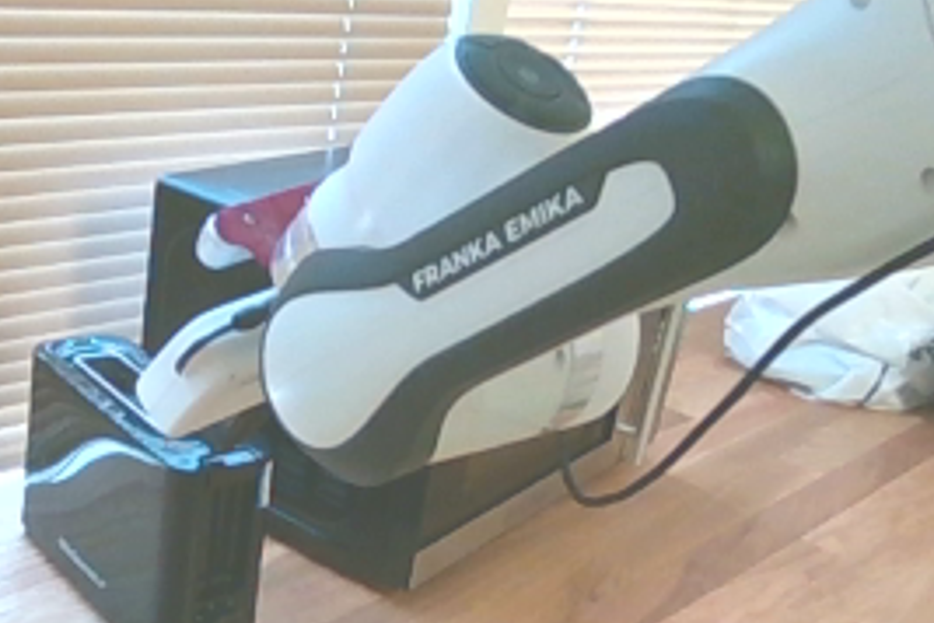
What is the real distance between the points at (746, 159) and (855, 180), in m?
0.03
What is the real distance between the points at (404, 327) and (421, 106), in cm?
12.9
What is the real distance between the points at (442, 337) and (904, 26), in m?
0.19
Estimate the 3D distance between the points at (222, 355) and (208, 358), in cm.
0.7
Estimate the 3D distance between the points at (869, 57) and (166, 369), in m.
0.39
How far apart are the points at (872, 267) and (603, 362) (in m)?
0.16
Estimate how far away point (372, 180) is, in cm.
63.8
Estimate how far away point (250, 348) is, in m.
0.69
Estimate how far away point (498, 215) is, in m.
0.50
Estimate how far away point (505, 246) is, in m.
0.49
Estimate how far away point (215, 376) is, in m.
0.69
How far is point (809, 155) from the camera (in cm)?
43.6
